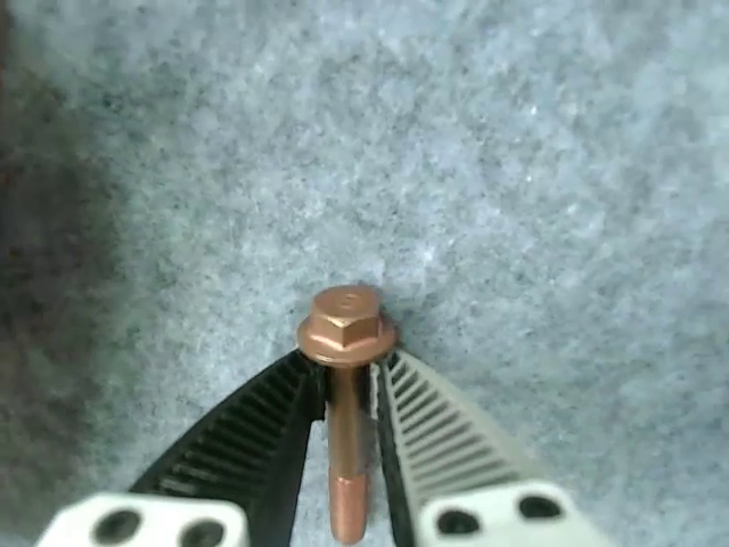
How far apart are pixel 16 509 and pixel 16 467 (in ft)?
0.06

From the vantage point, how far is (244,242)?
0.372ft

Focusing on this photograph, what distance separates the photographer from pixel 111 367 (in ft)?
0.42

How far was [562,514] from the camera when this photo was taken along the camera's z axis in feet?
0.24

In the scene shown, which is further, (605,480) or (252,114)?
(605,480)

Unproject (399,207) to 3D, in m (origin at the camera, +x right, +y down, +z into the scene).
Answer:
(0.008, -0.014, 0.109)

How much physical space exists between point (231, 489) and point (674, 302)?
3.96 inches

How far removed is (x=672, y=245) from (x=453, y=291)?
0.05m

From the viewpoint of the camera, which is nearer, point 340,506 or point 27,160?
point 27,160

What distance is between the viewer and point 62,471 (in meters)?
0.14

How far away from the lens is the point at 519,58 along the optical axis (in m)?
0.10

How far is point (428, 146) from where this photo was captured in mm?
104

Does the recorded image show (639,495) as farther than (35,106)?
Yes

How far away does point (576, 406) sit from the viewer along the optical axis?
0.13m

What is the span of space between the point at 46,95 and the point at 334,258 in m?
0.07

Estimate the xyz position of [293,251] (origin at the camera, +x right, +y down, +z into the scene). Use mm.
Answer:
(-16, -5, 114)

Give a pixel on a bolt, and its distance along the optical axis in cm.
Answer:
(346, 332), 10.4 cm

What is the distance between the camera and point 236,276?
117 millimetres
